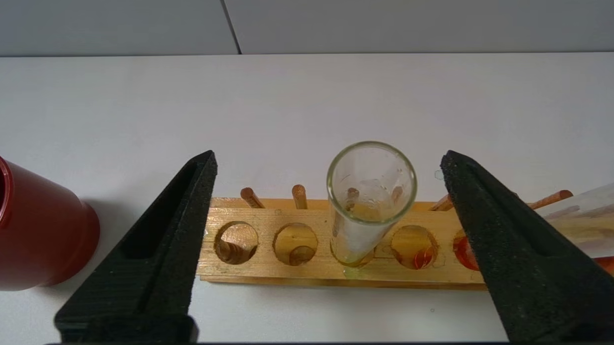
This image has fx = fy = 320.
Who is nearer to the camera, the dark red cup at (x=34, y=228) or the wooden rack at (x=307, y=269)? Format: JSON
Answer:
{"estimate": "wooden rack"}
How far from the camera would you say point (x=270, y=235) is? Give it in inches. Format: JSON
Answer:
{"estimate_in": 7}
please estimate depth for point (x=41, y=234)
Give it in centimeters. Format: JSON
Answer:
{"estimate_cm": 20}
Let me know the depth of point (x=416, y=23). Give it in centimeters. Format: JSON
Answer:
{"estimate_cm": 29}
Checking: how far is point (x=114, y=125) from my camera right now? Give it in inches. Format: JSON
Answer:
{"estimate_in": 12}
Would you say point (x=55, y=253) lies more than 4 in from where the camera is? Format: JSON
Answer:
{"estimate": true}
